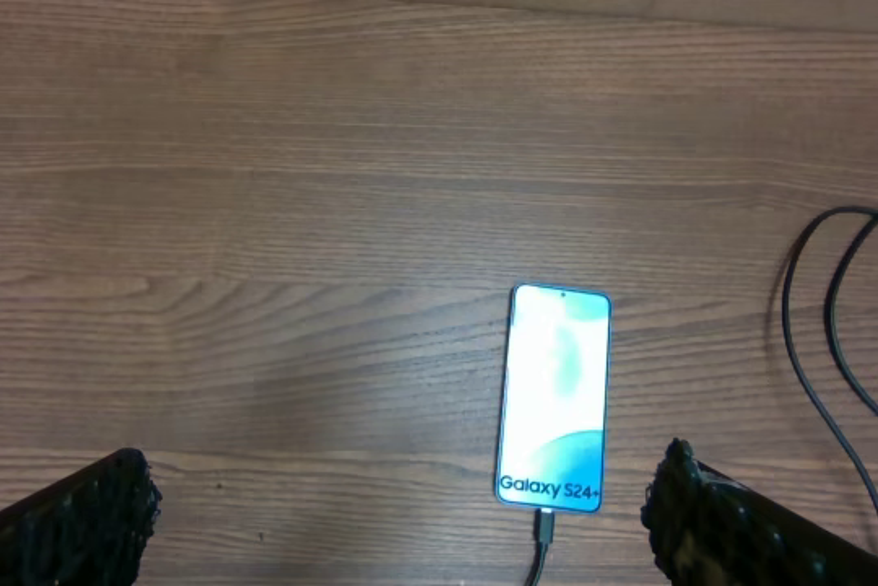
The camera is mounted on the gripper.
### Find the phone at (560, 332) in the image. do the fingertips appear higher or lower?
Lower

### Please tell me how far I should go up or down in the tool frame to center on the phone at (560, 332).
Down: 5.0 in

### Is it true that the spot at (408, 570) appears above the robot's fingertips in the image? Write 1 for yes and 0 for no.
0

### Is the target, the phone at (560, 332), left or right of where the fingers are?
Right

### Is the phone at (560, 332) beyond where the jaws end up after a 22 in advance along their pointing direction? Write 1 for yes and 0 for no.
0

